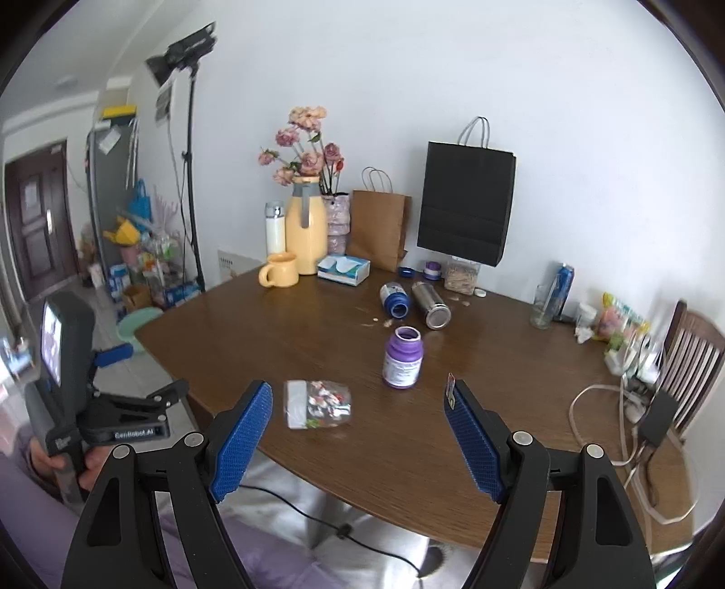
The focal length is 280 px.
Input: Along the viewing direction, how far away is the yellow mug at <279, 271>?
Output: It's 0.766 metres away.
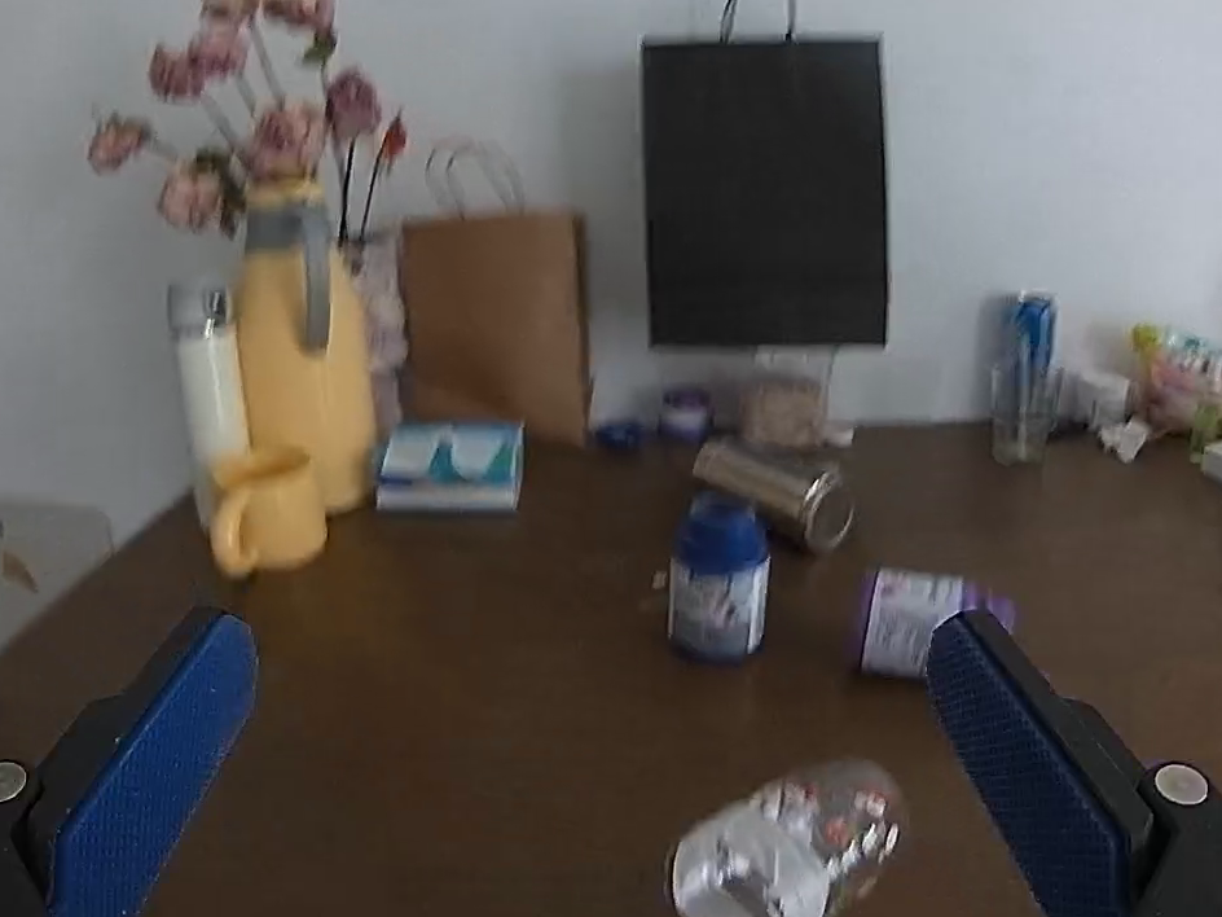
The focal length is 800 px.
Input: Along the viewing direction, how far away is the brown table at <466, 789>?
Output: It's 0.379 metres away.
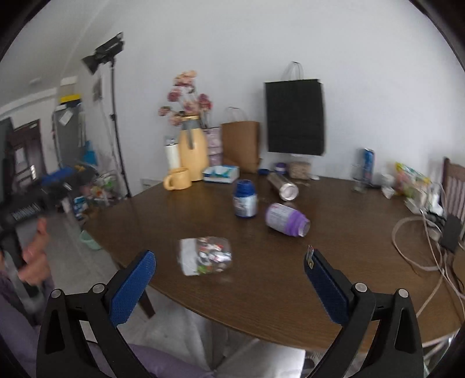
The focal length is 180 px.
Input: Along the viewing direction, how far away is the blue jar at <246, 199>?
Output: It's 0.471 metres away.
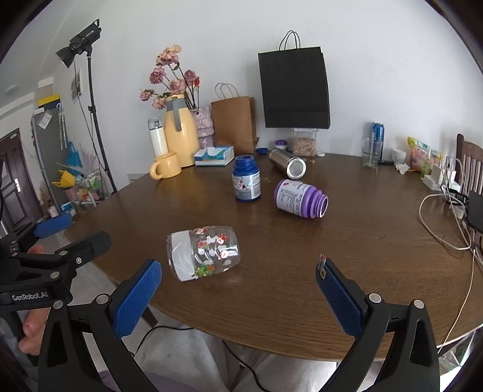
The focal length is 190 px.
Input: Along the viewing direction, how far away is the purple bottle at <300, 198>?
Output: It's 0.323 metres away.
